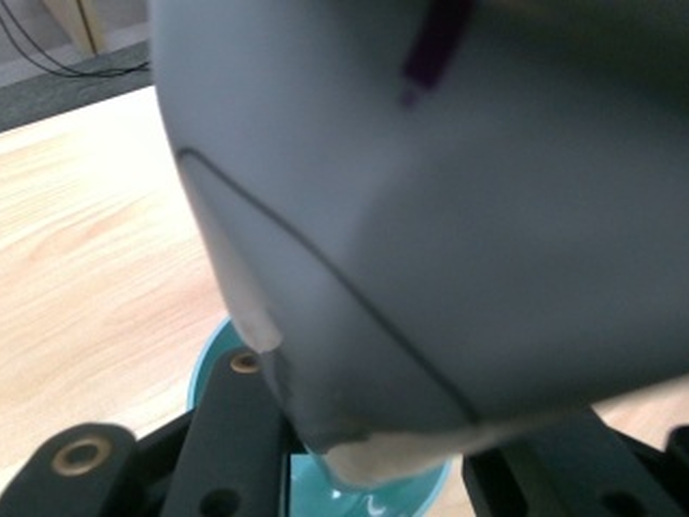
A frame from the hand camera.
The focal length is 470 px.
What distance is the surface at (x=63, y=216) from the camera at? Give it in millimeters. 281 millimeters
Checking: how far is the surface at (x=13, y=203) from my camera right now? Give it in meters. 0.281 meters
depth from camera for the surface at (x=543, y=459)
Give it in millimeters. 64 millimeters
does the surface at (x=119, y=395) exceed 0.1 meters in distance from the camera yep
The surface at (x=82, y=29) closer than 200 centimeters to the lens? yep
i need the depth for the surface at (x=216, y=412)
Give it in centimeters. 7.2 centimeters
